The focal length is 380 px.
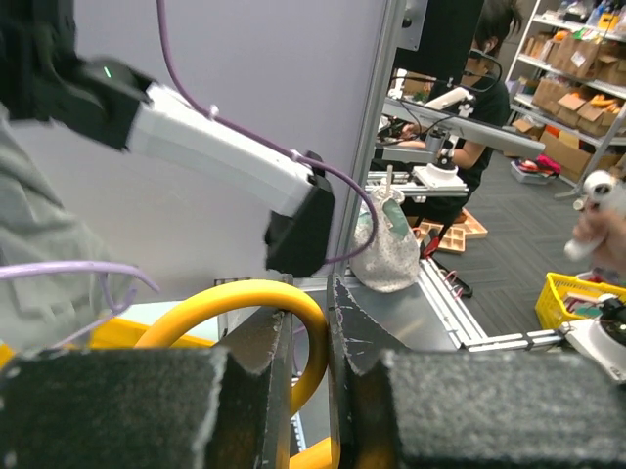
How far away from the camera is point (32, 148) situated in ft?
2.068

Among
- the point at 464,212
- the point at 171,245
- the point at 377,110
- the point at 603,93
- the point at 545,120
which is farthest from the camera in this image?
the point at 545,120

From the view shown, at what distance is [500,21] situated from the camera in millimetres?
1394

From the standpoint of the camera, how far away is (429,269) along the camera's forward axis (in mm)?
1041

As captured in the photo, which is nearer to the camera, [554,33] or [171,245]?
[171,245]

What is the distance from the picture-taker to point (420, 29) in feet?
2.513

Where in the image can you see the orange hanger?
(245, 298)

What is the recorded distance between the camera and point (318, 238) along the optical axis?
17.61 inches

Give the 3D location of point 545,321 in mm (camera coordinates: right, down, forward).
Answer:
(1192, 440, 1973)

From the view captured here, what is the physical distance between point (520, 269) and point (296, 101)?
221.1 cm

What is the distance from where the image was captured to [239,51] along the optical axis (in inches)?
24.22

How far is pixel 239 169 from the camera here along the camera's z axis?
0.401 meters

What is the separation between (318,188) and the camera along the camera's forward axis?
0.408 meters

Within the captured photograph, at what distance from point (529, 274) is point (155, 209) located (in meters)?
2.320

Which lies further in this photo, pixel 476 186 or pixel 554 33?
pixel 554 33

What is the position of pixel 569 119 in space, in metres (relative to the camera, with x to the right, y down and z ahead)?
(2.239, -1.042, 3.344)

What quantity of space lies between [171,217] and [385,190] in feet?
1.579

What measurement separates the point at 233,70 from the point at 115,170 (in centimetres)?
27.9
